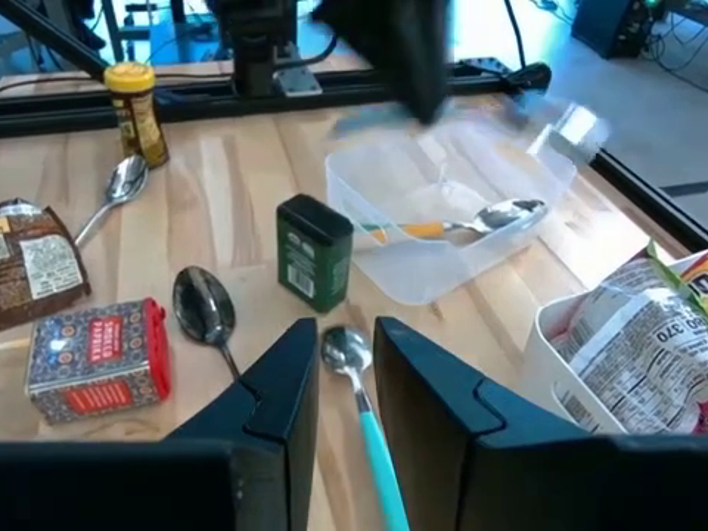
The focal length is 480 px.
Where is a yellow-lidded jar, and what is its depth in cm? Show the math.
Position in the image: (127, 75)
Endpoints: (127, 61), (143, 156)
Apparent size = √((143 - 127)² + (156 - 61)²) = 96 px
Physical size ≈ 9.6 cm
Depth = focal length × physical size / apparent size = 480 × 9.6 / 96 = 48.0 cm
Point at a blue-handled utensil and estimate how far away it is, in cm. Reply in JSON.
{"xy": [347, 353], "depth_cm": 35.8}
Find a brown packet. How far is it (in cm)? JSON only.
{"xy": [39, 273], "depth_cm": 40.6}
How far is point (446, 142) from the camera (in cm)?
60.1
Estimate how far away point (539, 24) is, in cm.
349.3
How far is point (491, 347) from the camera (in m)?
0.378
